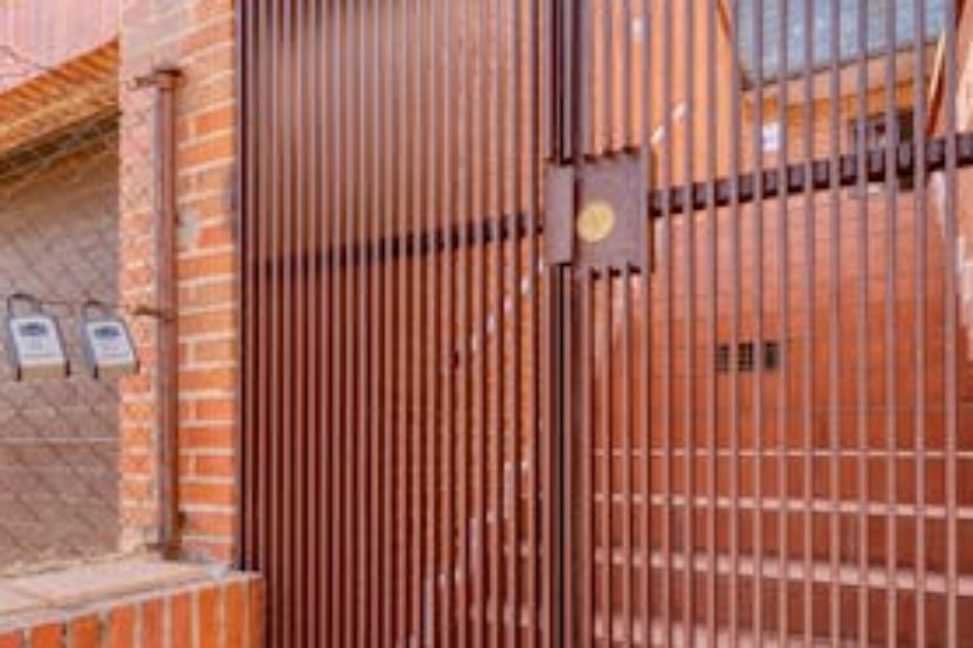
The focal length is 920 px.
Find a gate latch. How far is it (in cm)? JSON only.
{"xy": [600, 215], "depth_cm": 139.9}
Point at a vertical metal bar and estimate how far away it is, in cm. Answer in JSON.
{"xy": [166, 309], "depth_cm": 185.2}
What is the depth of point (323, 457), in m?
1.64
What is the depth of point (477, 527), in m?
1.48
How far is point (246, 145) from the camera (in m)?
1.74
